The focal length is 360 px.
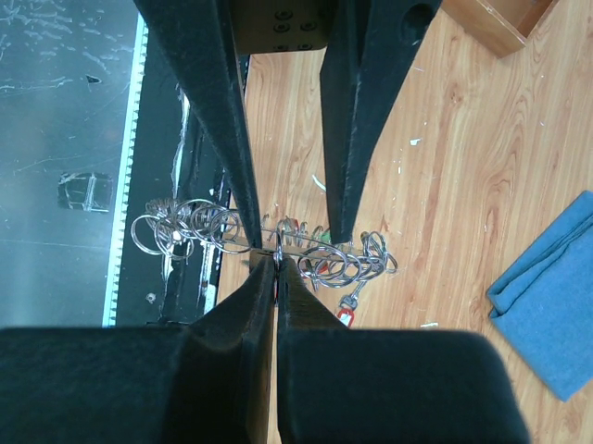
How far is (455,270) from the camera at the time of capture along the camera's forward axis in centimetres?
49.9

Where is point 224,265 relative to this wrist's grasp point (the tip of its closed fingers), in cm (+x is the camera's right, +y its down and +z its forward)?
(-8.0, 3.8, 30.1)

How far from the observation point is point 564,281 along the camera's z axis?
50.7 cm

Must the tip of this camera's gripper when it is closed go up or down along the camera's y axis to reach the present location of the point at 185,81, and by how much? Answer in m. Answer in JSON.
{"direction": "up", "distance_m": 0.054}

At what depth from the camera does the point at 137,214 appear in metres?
0.428

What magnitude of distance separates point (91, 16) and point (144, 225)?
0.242 metres

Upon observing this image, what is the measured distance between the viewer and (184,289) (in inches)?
17.54

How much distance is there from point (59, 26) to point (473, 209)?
55.5cm

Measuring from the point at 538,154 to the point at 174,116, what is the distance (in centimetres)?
49.2

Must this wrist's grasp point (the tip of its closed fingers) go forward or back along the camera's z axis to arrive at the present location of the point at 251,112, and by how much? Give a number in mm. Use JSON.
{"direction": "forward", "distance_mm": 288}

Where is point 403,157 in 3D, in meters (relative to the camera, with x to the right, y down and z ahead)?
(0.144, -0.081, 0.472)

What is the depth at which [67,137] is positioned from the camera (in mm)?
409

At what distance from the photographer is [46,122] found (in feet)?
1.325

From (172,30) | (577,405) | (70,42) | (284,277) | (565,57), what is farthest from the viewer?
(577,405)

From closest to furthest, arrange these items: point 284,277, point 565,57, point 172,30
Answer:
point 172,30 < point 284,277 < point 565,57

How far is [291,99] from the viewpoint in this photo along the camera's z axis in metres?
0.443

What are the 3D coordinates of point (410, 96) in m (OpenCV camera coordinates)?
(0.151, -0.160, 0.466)

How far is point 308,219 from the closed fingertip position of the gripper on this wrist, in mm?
314

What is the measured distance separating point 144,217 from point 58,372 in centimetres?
42.9

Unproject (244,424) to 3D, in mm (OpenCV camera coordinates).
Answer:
(-9, 37, 65)

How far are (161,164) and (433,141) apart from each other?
13.66 inches

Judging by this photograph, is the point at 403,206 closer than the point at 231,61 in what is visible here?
No

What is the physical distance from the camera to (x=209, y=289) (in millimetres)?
452

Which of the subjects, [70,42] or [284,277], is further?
[70,42]

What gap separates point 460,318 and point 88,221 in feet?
1.657

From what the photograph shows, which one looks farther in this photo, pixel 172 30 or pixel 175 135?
pixel 175 135

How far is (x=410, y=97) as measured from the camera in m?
0.466
